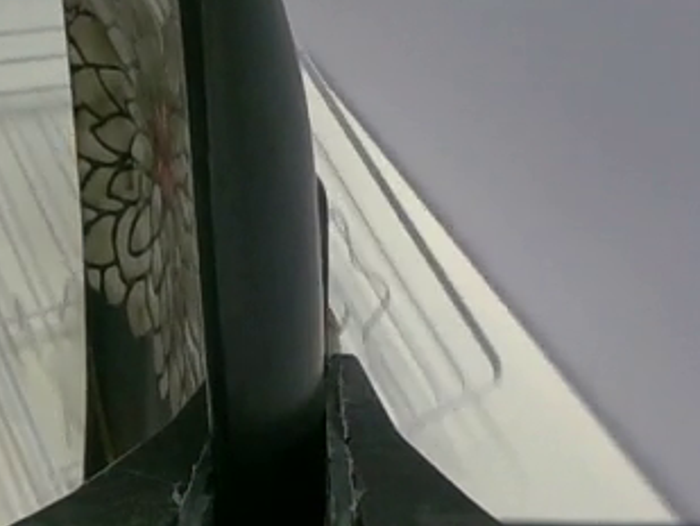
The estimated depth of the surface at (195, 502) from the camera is 86 mm.
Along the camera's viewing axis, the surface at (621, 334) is 712 mm out.
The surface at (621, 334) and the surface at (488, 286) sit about 131 mm from each other.
